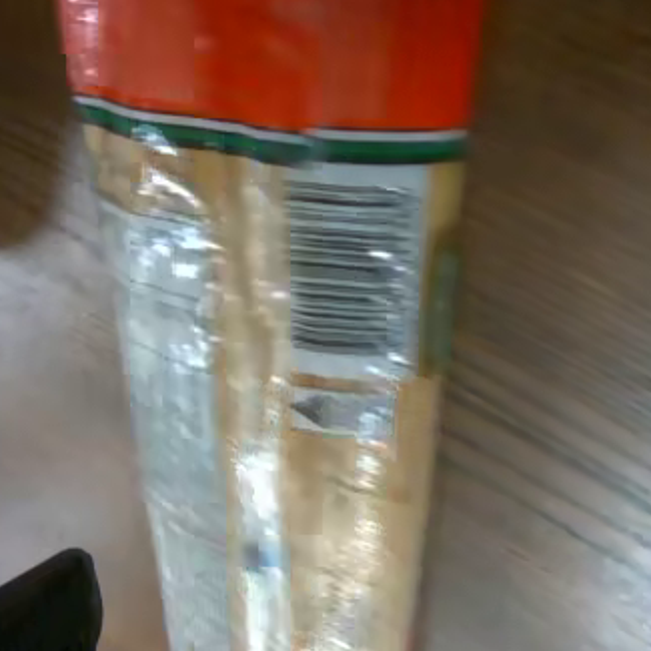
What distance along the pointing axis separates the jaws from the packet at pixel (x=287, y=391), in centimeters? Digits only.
5.3

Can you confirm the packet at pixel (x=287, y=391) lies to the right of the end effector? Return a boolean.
False

